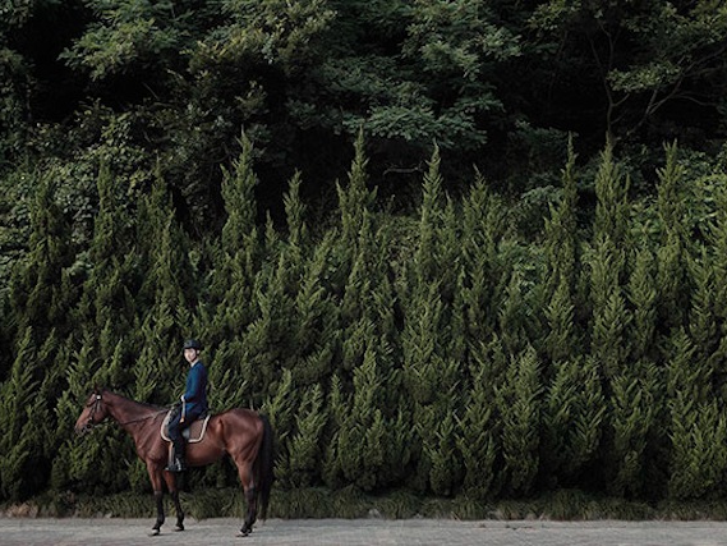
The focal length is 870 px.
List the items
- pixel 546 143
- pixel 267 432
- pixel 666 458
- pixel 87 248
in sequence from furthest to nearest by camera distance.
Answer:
pixel 546 143, pixel 87 248, pixel 666 458, pixel 267 432

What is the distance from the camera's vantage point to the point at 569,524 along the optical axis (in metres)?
12.0

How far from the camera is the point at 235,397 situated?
12.8 metres

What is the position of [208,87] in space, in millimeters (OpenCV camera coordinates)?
(-3189, -3823, 17942)

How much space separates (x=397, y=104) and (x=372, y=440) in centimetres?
900

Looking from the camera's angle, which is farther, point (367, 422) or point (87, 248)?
point (87, 248)

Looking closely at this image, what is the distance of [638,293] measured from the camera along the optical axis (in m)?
12.9

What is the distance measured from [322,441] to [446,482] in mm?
1905

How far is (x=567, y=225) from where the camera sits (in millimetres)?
13649

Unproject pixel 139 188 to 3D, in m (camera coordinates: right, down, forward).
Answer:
(-4.69, -1.77, 18.27)

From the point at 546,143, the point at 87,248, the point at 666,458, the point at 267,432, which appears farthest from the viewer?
the point at 546,143

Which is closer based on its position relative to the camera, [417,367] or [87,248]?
[417,367]

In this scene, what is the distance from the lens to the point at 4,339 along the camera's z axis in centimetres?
1334

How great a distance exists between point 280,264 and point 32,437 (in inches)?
172

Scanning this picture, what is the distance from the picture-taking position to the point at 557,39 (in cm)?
2150

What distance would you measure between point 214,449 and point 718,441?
7.07 m

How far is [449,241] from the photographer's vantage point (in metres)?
13.5

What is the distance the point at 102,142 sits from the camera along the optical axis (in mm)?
19432

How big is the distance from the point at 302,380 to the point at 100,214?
13.8 ft

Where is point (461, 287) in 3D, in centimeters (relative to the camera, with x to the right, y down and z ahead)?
(151, 22, 1326)

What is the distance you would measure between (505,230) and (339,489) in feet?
18.1

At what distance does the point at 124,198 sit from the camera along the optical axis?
18.1 meters
